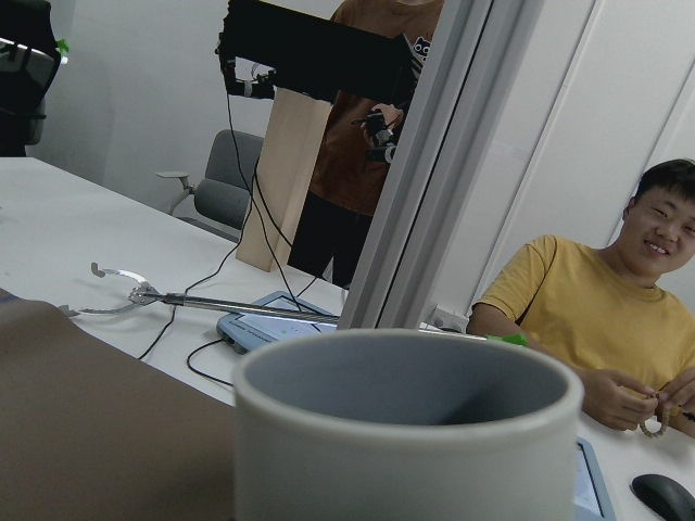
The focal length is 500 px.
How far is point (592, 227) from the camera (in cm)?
213.4
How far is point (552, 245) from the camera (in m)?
1.241
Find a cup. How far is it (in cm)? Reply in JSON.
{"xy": [353, 431], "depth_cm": 9.1}
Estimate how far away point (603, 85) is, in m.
2.003
